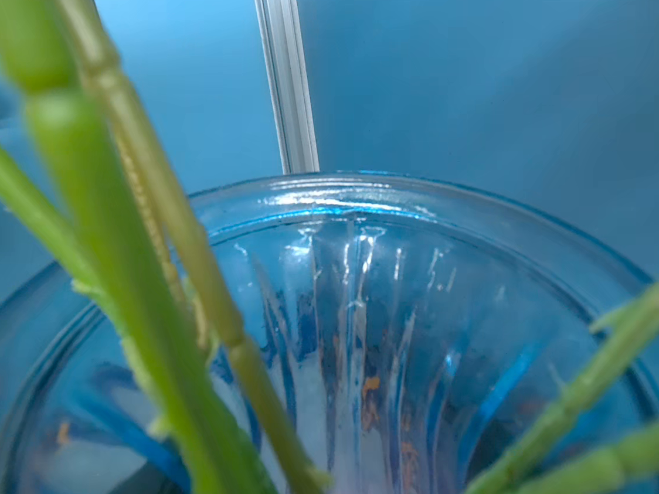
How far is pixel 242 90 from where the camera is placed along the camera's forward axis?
1.664 feet

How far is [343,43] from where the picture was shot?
1.350ft

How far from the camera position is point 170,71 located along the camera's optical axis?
0.460m

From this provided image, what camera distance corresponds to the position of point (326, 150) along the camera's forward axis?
0.517 m

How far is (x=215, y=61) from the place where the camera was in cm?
48.0

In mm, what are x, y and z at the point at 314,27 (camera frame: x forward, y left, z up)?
(447, 18, 244)

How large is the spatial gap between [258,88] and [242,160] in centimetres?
9.3

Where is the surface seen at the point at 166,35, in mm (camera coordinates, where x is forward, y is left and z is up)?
(446, 189, 232)

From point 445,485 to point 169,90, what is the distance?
47.4 cm

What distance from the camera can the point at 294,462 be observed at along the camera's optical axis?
2.86 inches

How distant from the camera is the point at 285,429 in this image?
2.83 inches

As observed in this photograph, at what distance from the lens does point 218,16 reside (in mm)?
465

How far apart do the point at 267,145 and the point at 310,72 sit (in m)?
0.116

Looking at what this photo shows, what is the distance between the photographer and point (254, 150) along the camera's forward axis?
21.31 inches

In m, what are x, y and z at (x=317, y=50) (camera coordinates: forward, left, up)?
(0.457, 0.014, 0.223)
